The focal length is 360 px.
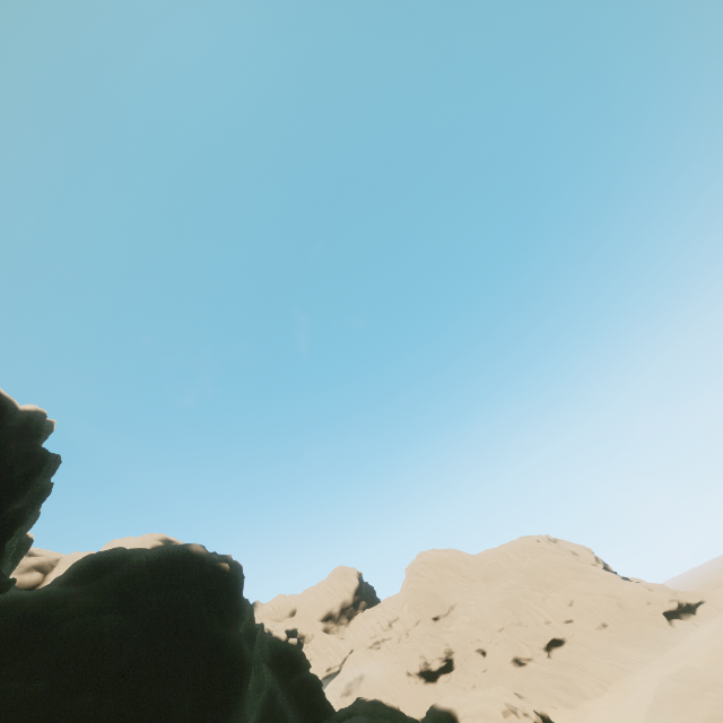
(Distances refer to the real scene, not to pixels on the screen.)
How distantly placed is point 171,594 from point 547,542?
64.8 meters

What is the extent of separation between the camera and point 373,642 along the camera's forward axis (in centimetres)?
6012

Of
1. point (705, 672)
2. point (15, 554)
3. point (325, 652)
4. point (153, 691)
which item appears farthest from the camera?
point (325, 652)

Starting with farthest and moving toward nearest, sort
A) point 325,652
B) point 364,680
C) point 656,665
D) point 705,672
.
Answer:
point 325,652 > point 364,680 > point 656,665 > point 705,672

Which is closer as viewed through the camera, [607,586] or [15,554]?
[15,554]

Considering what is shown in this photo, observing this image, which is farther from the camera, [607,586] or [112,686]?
[607,586]

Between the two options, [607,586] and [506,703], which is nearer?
[506,703]

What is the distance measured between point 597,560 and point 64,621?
69.5 m

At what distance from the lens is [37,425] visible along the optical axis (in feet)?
120

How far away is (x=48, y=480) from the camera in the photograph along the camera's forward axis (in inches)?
1407

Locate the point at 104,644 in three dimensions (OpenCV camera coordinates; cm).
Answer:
(-1075, 1184, 1512)

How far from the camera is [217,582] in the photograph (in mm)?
20828

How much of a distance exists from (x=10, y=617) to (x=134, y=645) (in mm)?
6091

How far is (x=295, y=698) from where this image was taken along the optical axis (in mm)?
32500

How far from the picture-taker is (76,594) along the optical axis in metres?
18.7

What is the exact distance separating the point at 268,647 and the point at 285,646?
160 cm

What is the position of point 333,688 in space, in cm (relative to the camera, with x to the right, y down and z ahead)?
(-419, 4956, 5478)

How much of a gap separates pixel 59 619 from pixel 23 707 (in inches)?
184

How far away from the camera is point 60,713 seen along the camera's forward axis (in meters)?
12.5

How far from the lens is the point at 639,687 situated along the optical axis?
36688mm

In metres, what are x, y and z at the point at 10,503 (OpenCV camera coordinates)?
(-26.58, 10.74, 27.39)

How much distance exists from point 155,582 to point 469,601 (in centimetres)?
5647

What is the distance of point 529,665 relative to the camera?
46750 mm
